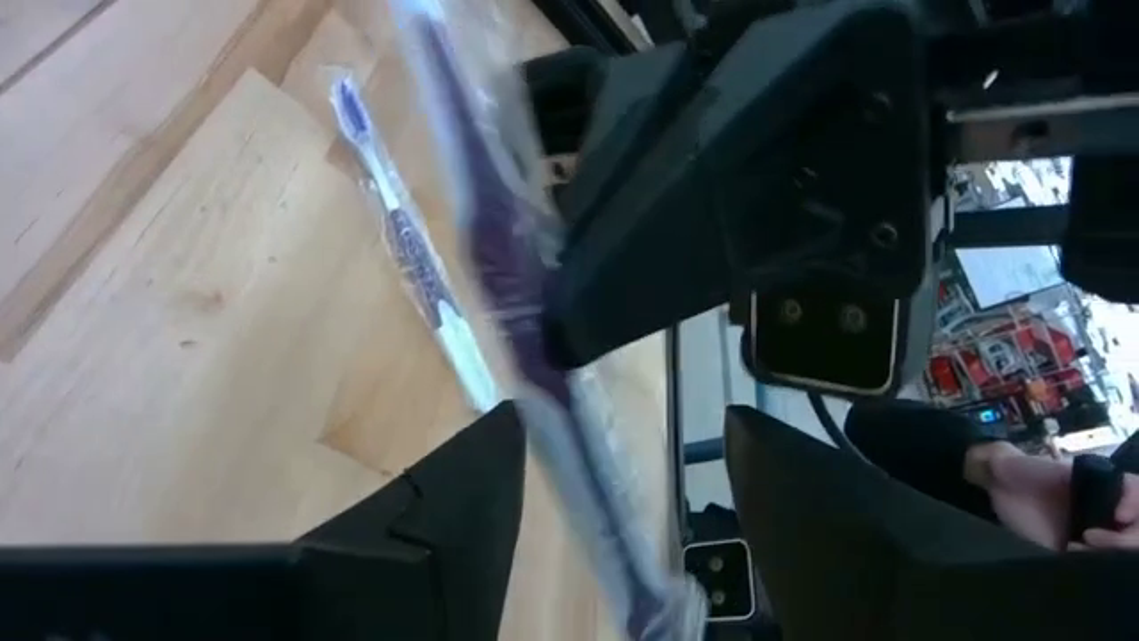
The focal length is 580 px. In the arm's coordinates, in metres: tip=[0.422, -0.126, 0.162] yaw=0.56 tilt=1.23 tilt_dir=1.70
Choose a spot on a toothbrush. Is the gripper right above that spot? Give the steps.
Toothbrush: at (536, 376)
Going straight down, the gripper lands at: (256, 569)
Offset right in the image ≈ -0.029 m (as if seen from straight overhead; perspective puts the point's pixel right of the landing spot)
Offset up in the image ≈ -0.004 m
Image right, in the arm's axes = (cos(yaw), sin(yaw)) = (cos(0.56), sin(0.56)) = (0.847, 0.531)
Image up, in the arm's axes = (-sin(yaw), cos(yaw)) = (-0.531, 0.847)
Move = offset right · image right + offset up · image up = -0.029 · (0.847, 0.531) + (-0.004) · (-0.531, 0.847) = (-0.022, -0.019) m
Target = tip + move = (0.422, -0.126) + (-0.022, -0.019) = (0.400, -0.145) m
Distance to move = √((-0.022)² + (-0.019)²) = 0.029 m
Lined up (within 0.02 m)? 0.029 ≥ 0.02, so no
